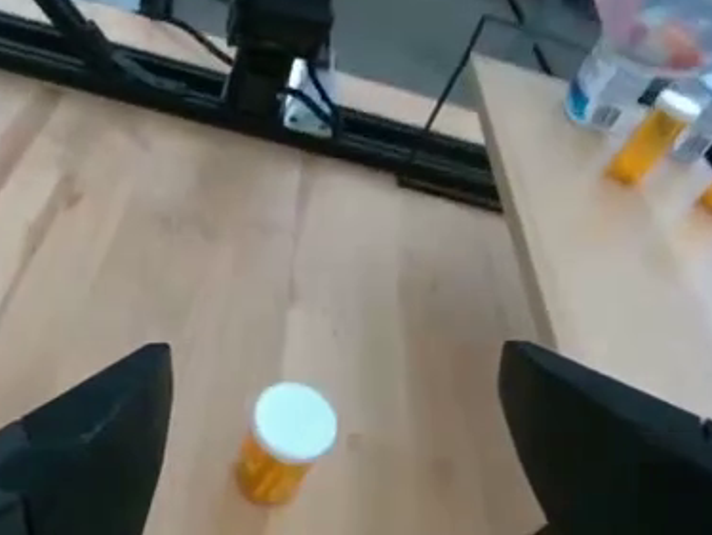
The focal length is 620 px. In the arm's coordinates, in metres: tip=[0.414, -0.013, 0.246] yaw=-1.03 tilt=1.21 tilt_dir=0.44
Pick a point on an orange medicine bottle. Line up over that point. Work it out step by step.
Orange medicine bottle: pixel (292, 438)
Spot straight below the gripper: below the picture
Error right in the picture ≈ 0.045 m
Error up in the picture ≈ 0.102 m
Picture right, in the arm's axes = (cos(yaw), sin(yaw)) = (cos(-1.03), sin(-1.03)) = (0.515, -0.857)
Picture up, in the arm's axes = (-sin(yaw), cos(yaw)) = (0.857, 0.515)
Move = error right * picture right + error up * picture up = 0.045 * (0.515, -0.857) + 0.102 * (0.857, 0.515) = (0.111, 0.014) m
Target = tip + move = (0.414, -0.013) + (0.111, 0.014) = (0.525, 0.001) m
Length of the move = sqrt(0.111^2 + 0.014^2) = 0.112 m
Lined up already (within 0.02 m)? 0.112 >= 0.02, so no
